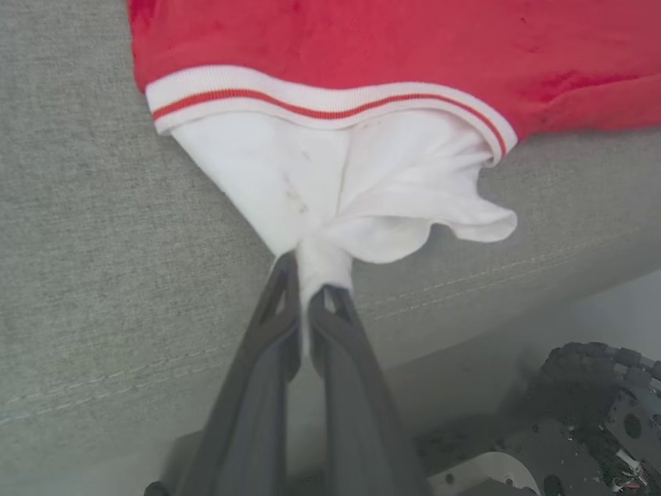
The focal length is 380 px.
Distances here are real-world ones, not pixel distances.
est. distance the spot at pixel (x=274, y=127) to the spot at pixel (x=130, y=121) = 5.6cm
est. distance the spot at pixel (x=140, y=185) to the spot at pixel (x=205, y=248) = 3.4cm
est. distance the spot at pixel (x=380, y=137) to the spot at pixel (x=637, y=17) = 21.0cm
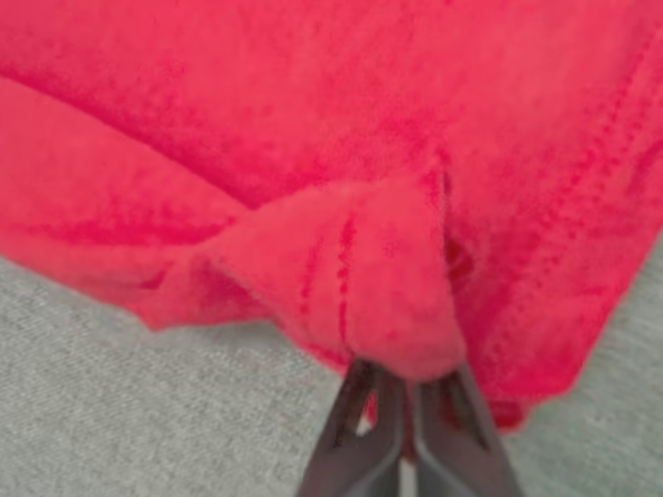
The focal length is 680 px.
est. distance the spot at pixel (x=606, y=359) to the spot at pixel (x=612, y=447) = 1.6cm
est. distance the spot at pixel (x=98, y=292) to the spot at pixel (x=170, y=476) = 3.9cm
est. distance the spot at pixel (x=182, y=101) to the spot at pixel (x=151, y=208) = 2.2cm
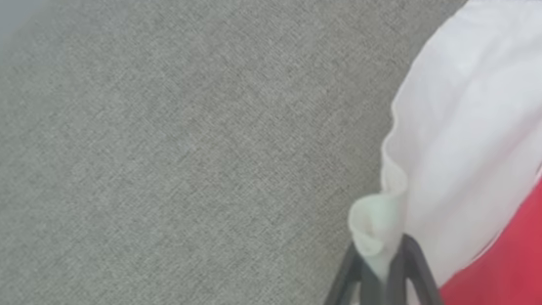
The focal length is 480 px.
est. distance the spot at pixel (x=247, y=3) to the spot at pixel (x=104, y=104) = 9.6cm
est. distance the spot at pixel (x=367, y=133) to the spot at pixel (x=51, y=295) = 18.5cm
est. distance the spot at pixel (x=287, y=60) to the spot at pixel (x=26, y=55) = 16.4cm
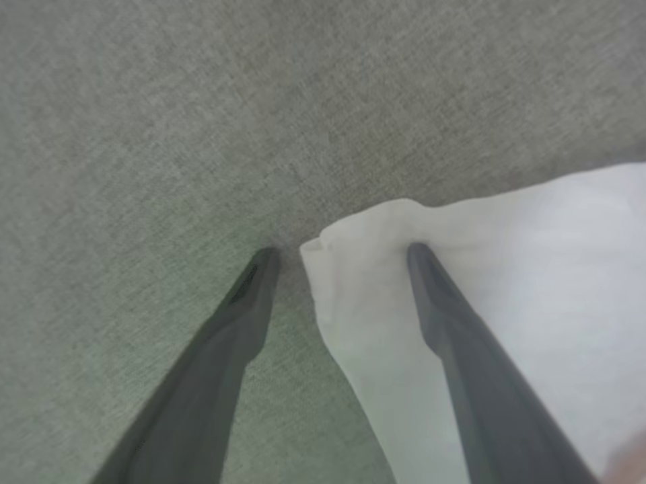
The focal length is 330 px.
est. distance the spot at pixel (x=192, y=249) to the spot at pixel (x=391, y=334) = 7.3cm
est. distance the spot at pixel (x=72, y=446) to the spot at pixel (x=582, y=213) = 21.3cm
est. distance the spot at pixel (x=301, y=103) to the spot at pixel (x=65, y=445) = 16.6cm
